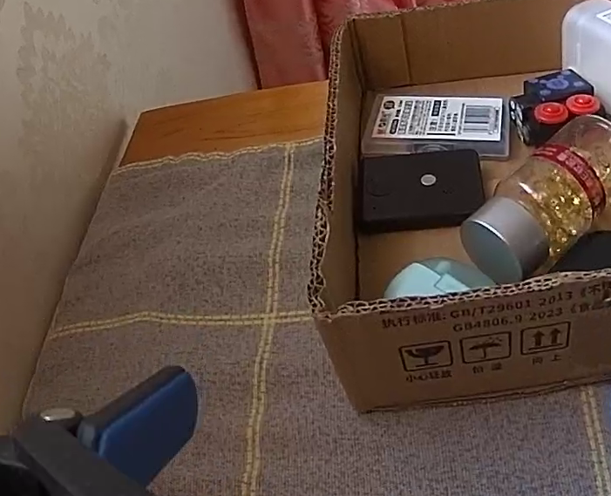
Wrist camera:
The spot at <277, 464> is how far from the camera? about 28.6 centimetres
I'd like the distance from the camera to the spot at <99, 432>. about 10.4 centimetres
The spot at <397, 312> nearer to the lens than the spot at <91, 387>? yes
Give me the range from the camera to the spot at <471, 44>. about 41.5 centimetres
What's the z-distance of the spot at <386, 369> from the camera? about 26.2 centimetres
